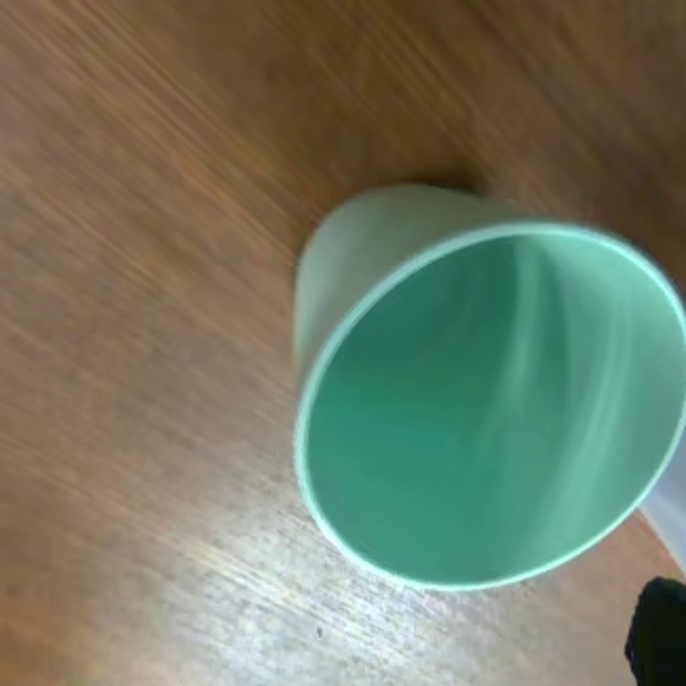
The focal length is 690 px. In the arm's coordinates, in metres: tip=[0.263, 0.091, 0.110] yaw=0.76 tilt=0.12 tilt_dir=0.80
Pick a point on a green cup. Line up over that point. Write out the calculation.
Green cup: pixel (494, 351)
Spot straight below the gripper: (261, 317)
Offset right in the picture ~ 0.065 m
Offset up in the picture ~ -0.005 m
Picture right, in the arm's axes = (cos(yaw), sin(yaw)) = (cos(0.76), sin(0.76)) = (0.725, 0.689)
Picture up, in the arm's axes = (-sin(yaw), cos(yaw)) = (-0.689, 0.725)
Move = offset right * picture right + offset up * picture up = 0.065 * (0.725, 0.689) + (-0.005) * (-0.689, 0.725) = (0.051, 0.041) m
Target = tip + move = (0.263, 0.091) + (0.051, 0.041) = (0.314, 0.132) m
Length of the move = sqrt(0.051**2 + 0.041**2) = 0.065 m
Lined up already (within 0.02 m)? 0.065 >= 0.02, so no
